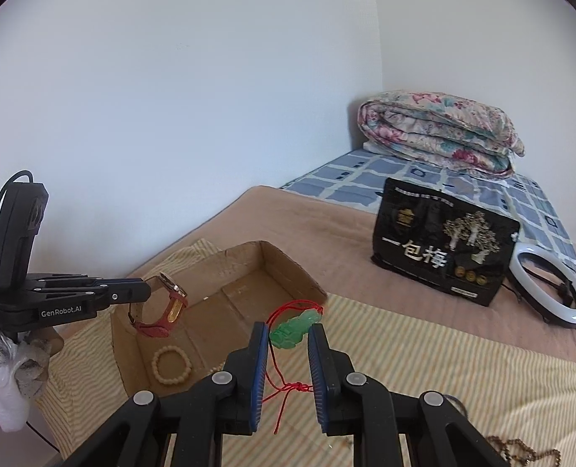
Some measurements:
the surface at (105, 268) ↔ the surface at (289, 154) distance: 619 mm
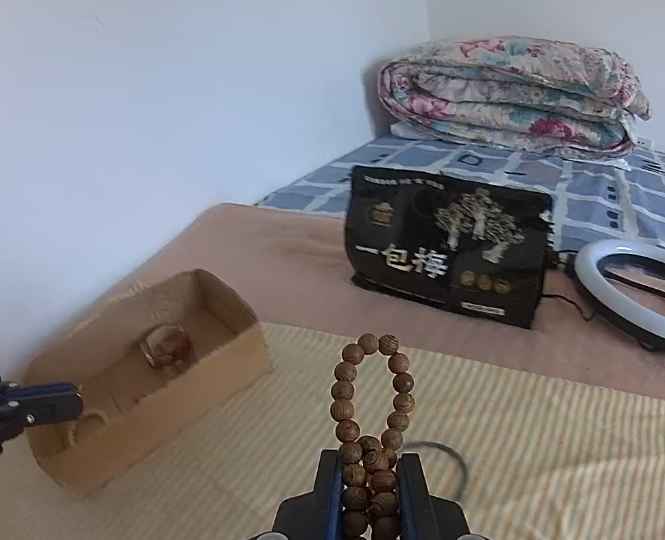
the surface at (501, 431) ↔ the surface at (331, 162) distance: 924 mm
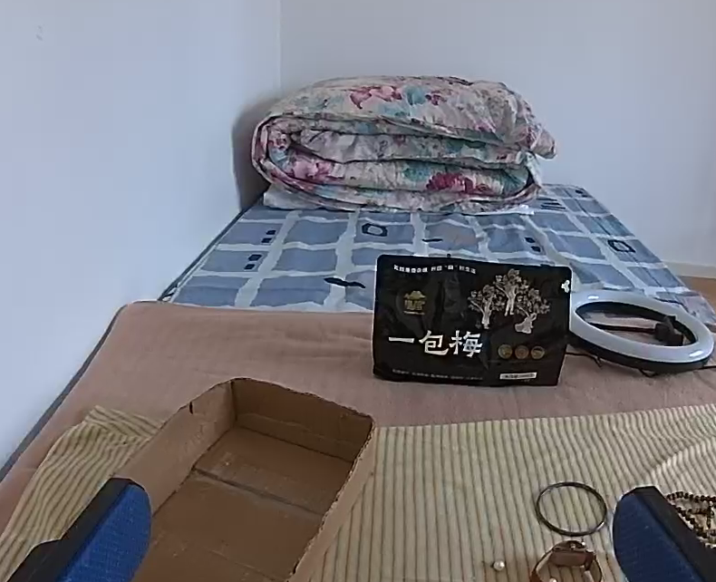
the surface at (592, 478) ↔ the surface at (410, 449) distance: 189 mm
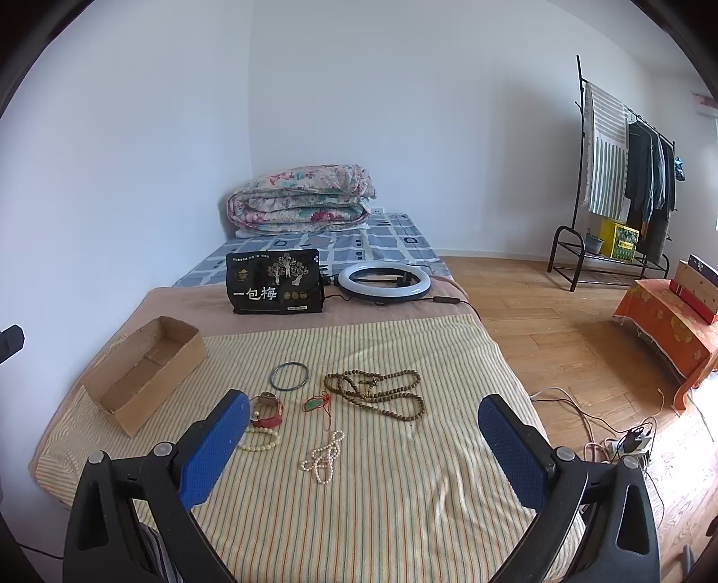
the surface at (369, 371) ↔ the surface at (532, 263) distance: 1938 mm
